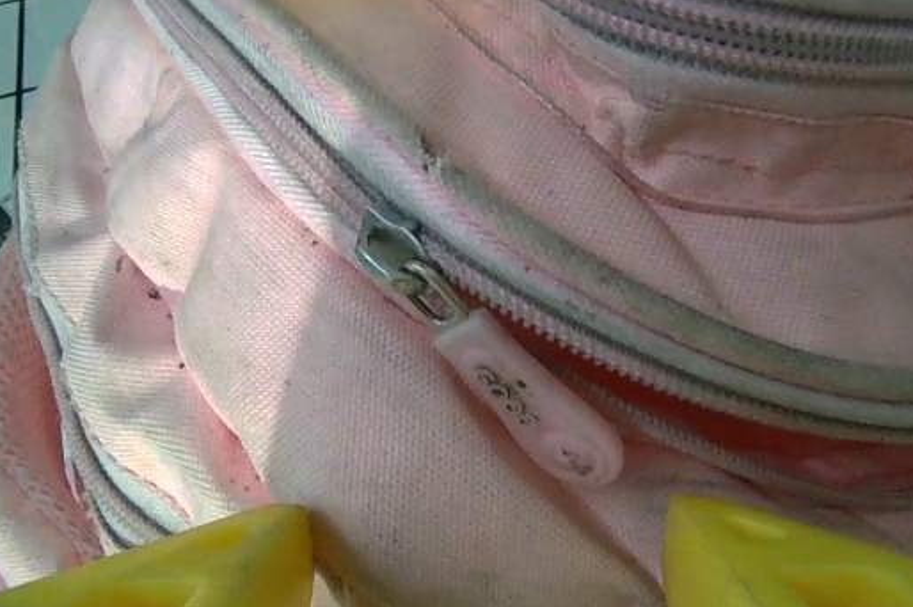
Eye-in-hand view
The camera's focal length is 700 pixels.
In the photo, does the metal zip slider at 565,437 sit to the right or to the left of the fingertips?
right

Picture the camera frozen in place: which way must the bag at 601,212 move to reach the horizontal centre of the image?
left

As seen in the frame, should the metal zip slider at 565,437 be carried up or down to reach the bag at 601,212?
up

